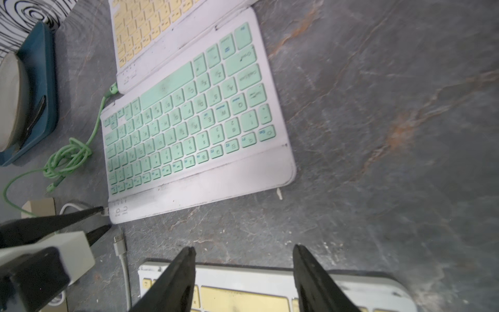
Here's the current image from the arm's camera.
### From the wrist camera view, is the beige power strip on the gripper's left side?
Yes

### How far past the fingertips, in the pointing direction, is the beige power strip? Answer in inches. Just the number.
6.6

